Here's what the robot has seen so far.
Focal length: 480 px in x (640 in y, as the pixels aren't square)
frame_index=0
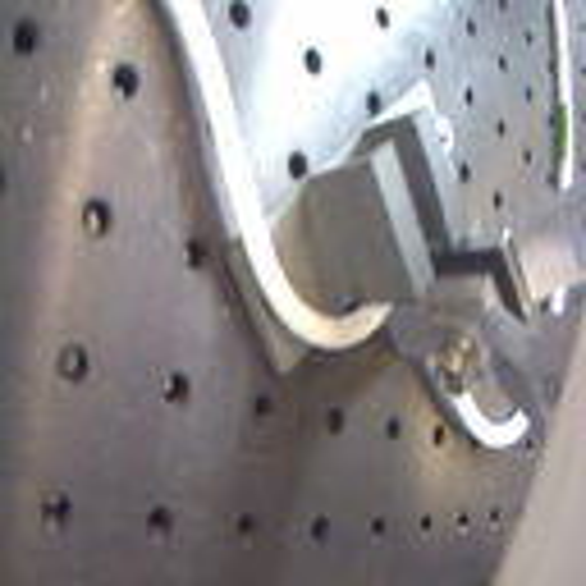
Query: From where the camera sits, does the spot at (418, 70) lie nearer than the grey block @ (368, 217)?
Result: No
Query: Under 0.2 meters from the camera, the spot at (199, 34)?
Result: Yes
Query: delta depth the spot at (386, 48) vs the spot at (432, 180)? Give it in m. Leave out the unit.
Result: 0.029
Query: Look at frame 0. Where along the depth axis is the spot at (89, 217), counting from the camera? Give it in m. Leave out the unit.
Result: 0.101
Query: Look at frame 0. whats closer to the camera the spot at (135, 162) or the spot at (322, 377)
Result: spot at (135, 162)
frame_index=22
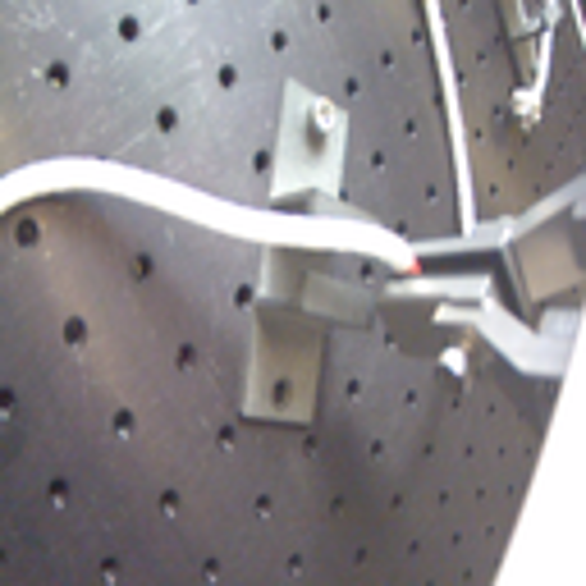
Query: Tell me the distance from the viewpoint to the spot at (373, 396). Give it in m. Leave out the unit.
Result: 0.192
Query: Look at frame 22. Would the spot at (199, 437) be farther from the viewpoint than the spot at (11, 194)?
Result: Yes
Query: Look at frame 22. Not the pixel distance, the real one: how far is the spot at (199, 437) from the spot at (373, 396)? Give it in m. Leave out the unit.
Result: 0.076
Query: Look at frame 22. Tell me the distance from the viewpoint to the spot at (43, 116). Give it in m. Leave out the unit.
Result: 0.118
